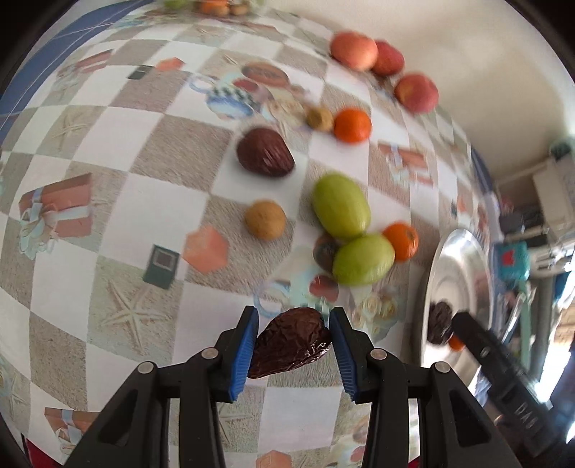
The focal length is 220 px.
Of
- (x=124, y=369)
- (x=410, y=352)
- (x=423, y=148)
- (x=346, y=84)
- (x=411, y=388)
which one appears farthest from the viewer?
(x=423, y=148)

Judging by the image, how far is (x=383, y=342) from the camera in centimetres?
17.6

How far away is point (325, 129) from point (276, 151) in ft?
0.239

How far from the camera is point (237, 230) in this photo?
5.63 inches

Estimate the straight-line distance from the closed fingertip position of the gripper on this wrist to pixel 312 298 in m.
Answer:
0.029

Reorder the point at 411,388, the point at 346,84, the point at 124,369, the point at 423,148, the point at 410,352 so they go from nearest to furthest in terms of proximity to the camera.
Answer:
1. the point at 411,388
2. the point at 124,369
3. the point at 410,352
4. the point at 346,84
5. the point at 423,148

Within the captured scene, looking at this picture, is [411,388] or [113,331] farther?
[113,331]

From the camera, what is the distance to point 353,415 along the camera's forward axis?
151 millimetres

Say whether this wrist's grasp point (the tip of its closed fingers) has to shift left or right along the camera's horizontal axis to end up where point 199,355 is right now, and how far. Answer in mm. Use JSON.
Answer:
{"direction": "left", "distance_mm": 34}

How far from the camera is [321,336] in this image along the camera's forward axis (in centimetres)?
10.3

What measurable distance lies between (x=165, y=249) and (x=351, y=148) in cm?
18.7

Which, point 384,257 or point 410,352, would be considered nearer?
point 384,257

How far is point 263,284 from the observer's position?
0.470 ft

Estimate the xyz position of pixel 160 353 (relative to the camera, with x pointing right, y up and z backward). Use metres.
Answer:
(-0.082, -0.063, -0.111)

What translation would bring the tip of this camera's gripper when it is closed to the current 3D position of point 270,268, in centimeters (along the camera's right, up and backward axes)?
(-1.4, 2.5, -1.7)

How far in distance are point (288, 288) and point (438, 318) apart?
162 mm

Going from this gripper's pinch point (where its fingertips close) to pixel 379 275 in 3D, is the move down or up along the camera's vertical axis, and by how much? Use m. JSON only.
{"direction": "up", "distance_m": 0.020}

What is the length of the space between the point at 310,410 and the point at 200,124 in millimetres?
241

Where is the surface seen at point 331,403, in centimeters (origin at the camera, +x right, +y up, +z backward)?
(3.2, -12.0, -14.7)

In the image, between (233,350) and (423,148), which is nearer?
(233,350)

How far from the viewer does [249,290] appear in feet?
0.456

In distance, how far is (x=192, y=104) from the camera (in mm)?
142

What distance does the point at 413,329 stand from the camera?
19.3cm

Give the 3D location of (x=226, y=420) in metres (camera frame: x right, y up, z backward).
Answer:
(-0.045, -0.115, -0.116)

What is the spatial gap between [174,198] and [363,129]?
0.548ft

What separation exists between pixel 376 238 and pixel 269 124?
129mm

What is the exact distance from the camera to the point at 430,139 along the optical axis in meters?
0.268
